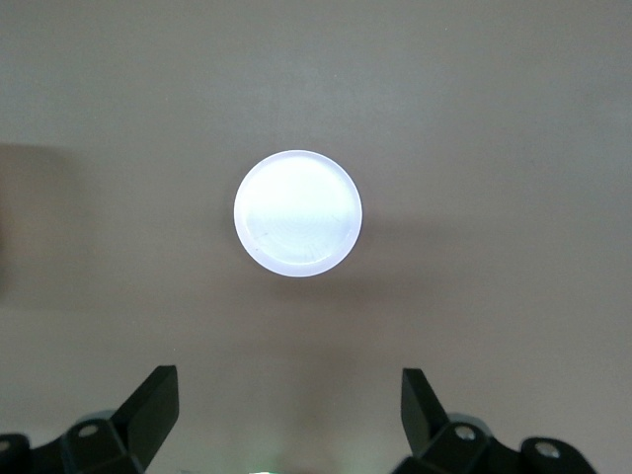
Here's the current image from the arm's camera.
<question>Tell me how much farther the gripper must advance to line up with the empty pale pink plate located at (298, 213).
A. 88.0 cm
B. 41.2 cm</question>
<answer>B</answer>
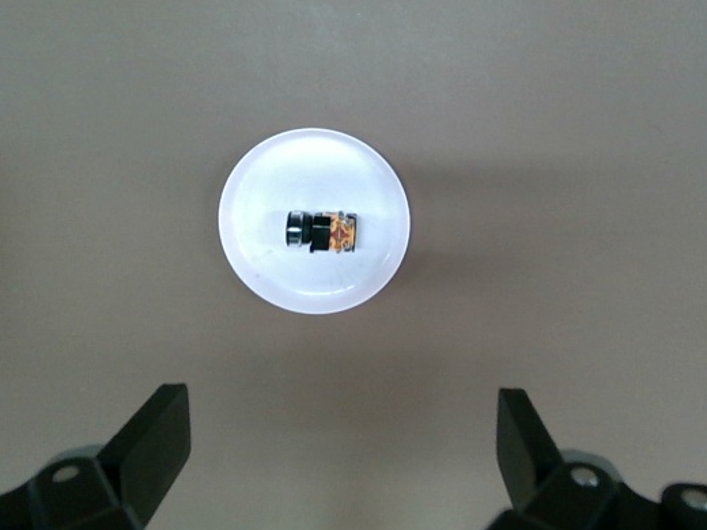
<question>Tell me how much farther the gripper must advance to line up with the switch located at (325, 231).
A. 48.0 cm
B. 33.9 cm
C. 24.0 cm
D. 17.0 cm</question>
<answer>B</answer>
